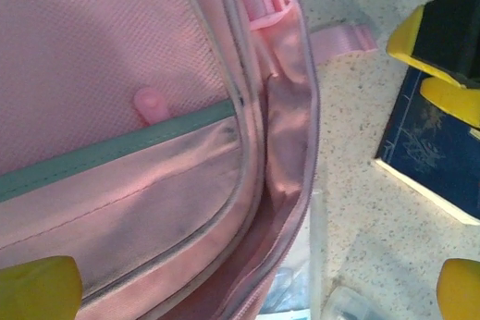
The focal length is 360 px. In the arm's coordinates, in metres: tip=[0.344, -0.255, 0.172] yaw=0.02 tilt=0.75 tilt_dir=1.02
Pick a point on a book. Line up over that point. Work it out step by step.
Book: at (440, 155)
Where the gripper would land: (177, 240)
Offset right in the image: about 0.259 m
Offset up in the image: about 0.059 m
Image right, in the arm's axes = (cos(yaw), sin(yaw)) = (cos(0.02), sin(0.02)) = (1.000, 0.020)
Image up, in the arm's axes = (-sin(yaw), cos(yaw)) = (-0.020, 1.000)
Move = offset right * image right + offset up * image up = 0.259 * (1.000, 0.020) + 0.059 * (-0.020, 1.000) = (0.258, 0.064) m
Target = tip + move = (0.344, -0.255) + (0.258, 0.064) = (0.602, -0.191) m
Length of the move = sqrt(0.258^2 + 0.064^2) = 0.266 m
Lined up already (within 0.02 m)? 0.266 >= 0.02, so no
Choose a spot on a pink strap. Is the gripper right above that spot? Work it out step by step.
Pink strap: at (339, 40)
Where the gripper would land: (177, 240)
Offset right in the image: about 0.148 m
Offset up in the image: about 0.152 m
Image right, in the arm's axes = (cos(yaw), sin(yaw)) = (cos(0.02), sin(0.02)) = (1.000, 0.020)
Image up, in the arm's axes = (-sin(yaw), cos(yaw)) = (-0.020, 1.000)
Move = offset right * image right + offset up * image up = 0.148 * (1.000, 0.020) + 0.152 * (-0.020, 1.000) = (0.145, 0.155) m
Target = tip + move = (0.344, -0.255) + (0.145, 0.155) = (0.489, -0.100) m
Length of the move = sqrt(0.145^2 + 0.155^2) = 0.212 m
Lined up (within 0.02 m)? 0.212 >= 0.02, so no
